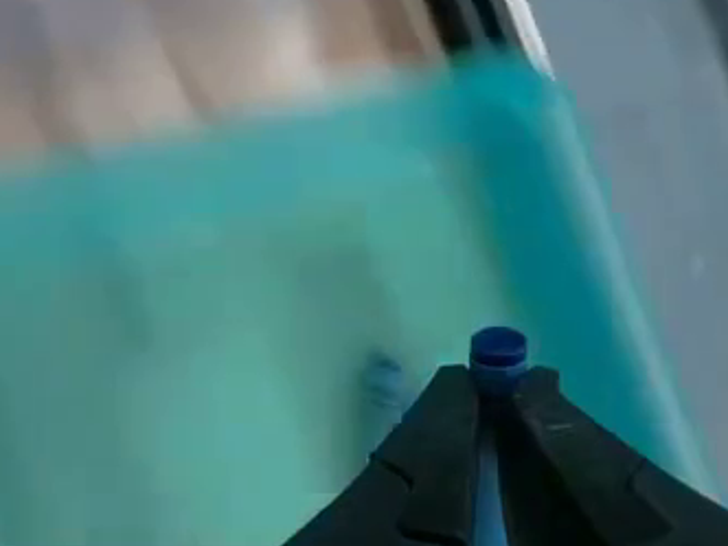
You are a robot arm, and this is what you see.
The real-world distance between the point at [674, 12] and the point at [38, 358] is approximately 153.8 centimetres.
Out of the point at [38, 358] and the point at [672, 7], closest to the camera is the point at [38, 358].
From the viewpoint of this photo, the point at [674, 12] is 143.4 centimetres away.
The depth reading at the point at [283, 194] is 23.3 centimetres.
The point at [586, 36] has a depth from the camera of 136.8 centimetres.
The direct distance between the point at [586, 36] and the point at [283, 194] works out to 130.1 centimetres.
